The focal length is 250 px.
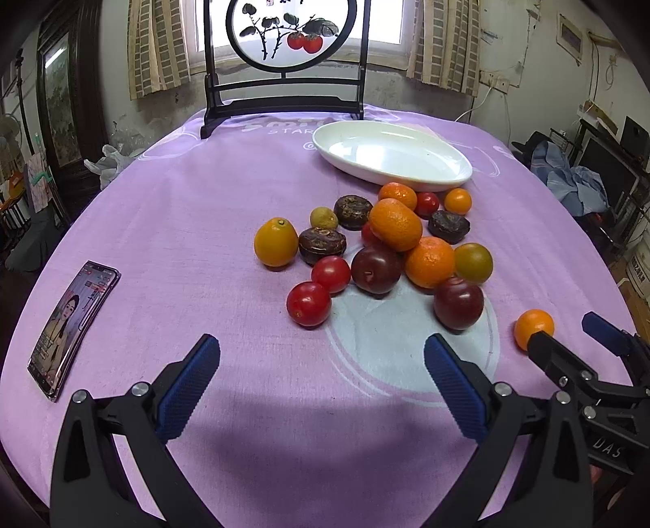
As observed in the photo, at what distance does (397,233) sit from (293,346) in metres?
0.11

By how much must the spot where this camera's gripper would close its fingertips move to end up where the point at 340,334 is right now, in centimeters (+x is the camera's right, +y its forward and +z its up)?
(1.4, 4.4, -1.3)

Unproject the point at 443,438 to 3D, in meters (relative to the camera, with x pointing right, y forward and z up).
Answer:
(0.080, 0.121, -0.112)

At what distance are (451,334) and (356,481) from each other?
0.13 meters

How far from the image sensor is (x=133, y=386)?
62 mm

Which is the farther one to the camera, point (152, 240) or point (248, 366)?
point (152, 240)

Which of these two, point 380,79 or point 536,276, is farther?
point 380,79

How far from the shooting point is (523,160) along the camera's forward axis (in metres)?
0.90

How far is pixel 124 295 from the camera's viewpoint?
187 mm

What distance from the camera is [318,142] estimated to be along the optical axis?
0.34 meters

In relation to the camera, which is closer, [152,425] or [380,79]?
[152,425]

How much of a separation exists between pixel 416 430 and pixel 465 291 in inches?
4.03

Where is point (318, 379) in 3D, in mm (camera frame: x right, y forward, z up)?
(-2, 153, -73)

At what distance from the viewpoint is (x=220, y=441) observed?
120 mm

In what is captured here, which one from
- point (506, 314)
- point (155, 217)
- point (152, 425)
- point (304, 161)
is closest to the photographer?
point (152, 425)

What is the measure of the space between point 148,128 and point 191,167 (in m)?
1.17

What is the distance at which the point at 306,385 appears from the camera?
0.492 feet

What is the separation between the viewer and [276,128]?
0.44 metres

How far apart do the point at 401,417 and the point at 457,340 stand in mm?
78

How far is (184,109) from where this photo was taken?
0.95 meters

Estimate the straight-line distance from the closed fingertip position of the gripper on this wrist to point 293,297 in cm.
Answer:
4.4

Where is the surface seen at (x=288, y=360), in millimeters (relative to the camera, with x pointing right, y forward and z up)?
(-22, 161, -63)

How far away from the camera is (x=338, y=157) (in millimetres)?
286

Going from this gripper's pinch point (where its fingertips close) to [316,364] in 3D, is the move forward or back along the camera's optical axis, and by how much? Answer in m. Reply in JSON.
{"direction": "forward", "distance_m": 0.029}

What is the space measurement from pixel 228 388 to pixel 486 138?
778 millimetres

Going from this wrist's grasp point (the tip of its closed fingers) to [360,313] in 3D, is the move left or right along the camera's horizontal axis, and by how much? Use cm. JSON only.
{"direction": "right", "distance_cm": 3.0}

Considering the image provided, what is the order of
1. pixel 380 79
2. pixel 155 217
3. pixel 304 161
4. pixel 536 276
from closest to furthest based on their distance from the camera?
pixel 536 276
pixel 155 217
pixel 304 161
pixel 380 79
